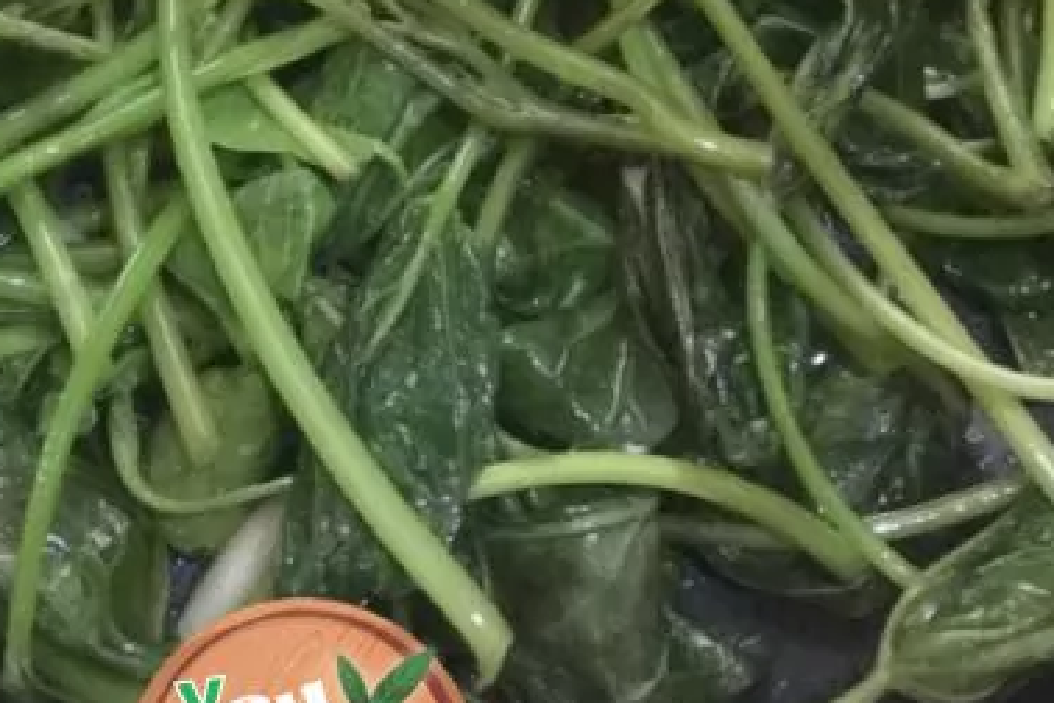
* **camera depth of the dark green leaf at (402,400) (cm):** 42.5
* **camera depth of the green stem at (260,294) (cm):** 42.1
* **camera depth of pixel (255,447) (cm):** 43.7
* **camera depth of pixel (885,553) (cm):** 43.6
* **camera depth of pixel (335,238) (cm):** 43.7
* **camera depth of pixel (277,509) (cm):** 44.1
